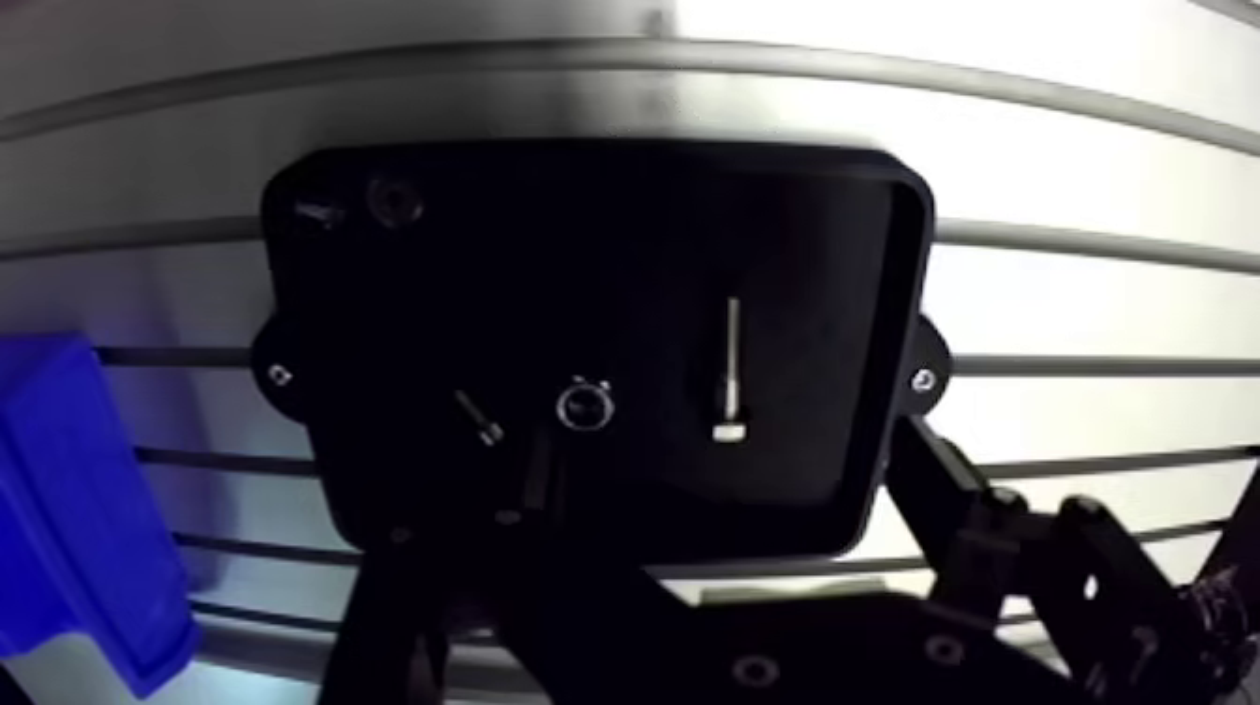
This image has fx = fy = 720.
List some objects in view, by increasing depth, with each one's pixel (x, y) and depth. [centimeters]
1. small metal screw: [329, 216]; 20.4 cm
2. small metal screw: [394, 203]; 20.6 cm
3. small metal screw: [730, 428]; 22.5 cm
4. blue plastic bin: [85, 544]; 22.6 cm
5. black plastic tray: [653, 351]; 22.8 cm
6. small metal screw: [923, 381]; 22.8 cm
7. small metal screw: [490, 432]; 23.9 cm

